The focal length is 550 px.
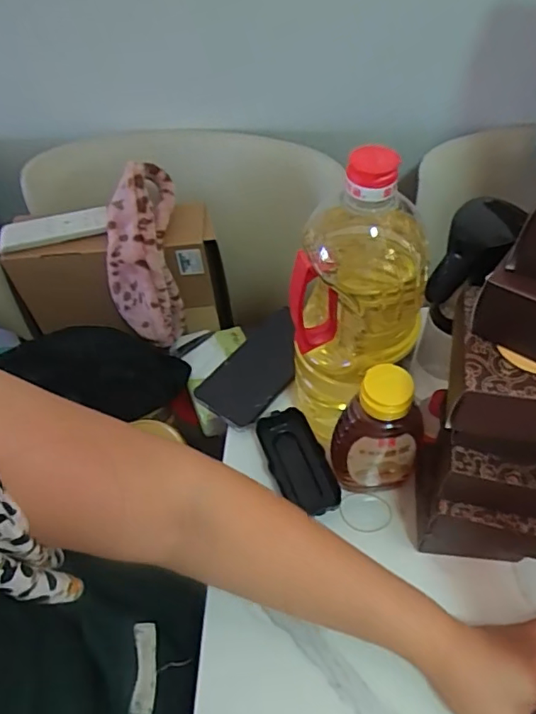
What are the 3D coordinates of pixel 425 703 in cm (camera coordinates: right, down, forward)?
(11.8, 26.2, 41.1)

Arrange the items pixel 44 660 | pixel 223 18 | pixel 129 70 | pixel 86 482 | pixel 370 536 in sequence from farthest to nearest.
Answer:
pixel 129 70
pixel 370 536
pixel 223 18
pixel 44 660
pixel 86 482

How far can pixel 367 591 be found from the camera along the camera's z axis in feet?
1.283

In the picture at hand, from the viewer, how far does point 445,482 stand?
396 millimetres

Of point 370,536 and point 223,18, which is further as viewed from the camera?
point 370,536

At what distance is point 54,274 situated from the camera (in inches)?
27.42

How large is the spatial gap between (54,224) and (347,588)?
0.540 metres

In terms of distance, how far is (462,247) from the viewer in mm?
388

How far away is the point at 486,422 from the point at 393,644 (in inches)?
7.21

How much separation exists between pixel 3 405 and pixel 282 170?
579 millimetres

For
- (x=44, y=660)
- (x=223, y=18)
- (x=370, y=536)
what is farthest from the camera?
(x=370, y=536)

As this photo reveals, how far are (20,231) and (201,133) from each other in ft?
0.890

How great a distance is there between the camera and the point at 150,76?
2.028ft

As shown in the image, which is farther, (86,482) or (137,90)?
(137,90)

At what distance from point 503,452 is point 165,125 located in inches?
23.49

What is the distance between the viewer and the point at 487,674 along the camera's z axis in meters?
0.379

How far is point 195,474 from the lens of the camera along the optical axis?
0.377m

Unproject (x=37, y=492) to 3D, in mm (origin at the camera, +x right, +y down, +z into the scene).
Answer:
(-127, 75, 300)

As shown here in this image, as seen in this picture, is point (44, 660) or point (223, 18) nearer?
point (44, 660)

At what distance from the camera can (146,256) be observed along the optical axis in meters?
0.641

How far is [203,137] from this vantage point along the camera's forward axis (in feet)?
2.470

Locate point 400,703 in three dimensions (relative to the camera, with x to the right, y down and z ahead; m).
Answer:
(0.100, 0.263, 0.414)
